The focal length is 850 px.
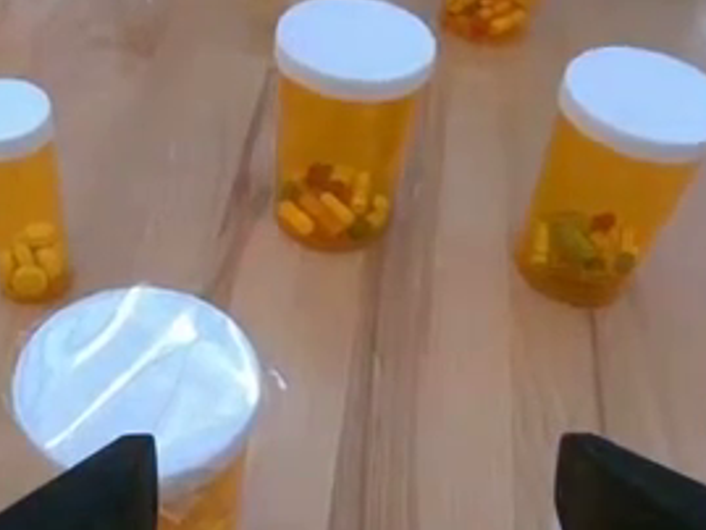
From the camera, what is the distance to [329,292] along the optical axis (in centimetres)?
26.1

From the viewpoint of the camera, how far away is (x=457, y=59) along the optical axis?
36.5 cm

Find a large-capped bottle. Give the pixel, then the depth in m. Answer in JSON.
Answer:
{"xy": [137, 384], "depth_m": 0.148}

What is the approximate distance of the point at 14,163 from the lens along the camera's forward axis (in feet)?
0.679

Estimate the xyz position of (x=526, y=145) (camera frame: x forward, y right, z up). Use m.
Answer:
(0.327, 0.063, 0.044)

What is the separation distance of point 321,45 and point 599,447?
0.162 m

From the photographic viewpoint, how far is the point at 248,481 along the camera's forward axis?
8.27 inches

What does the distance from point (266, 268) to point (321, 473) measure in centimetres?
7.5

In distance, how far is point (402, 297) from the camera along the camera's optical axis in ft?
0.863

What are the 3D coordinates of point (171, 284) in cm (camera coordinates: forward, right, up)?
(25.5, -5.5, -0.6)

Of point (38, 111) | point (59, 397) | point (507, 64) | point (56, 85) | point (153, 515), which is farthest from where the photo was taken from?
point (507, 64)

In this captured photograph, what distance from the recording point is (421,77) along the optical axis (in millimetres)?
235

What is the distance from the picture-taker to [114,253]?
0.261 meters

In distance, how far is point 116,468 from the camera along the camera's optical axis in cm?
9.1

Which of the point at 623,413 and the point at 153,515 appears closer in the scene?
the point at 153,515

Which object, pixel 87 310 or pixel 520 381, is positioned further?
pixel 520 381

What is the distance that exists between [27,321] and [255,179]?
9.4cm

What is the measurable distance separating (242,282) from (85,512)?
181 millimetres
